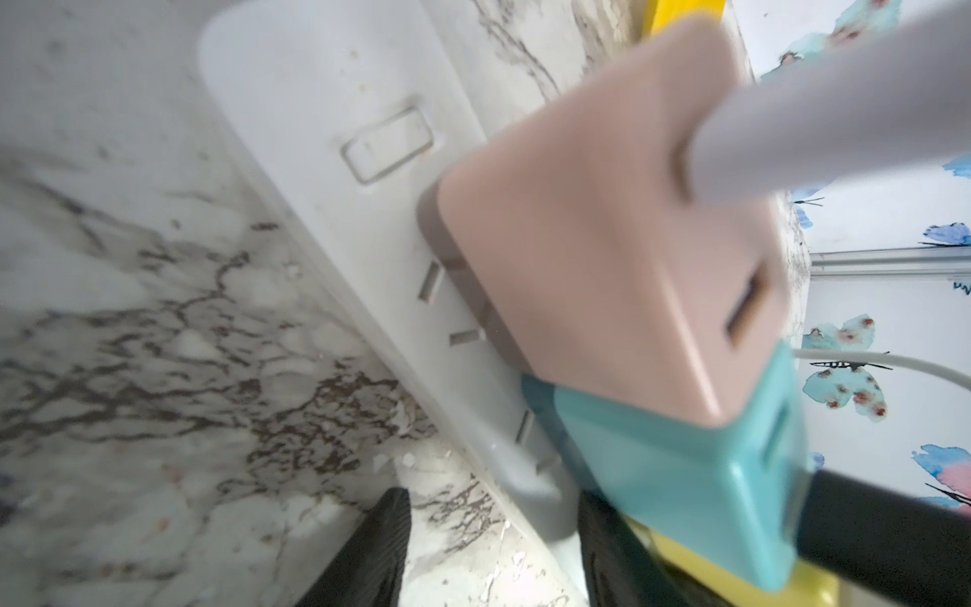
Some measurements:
The axial distance from the jaws to the white power strip is 2.9 cm.
To line up with the white power strip, the gripper must shift left.
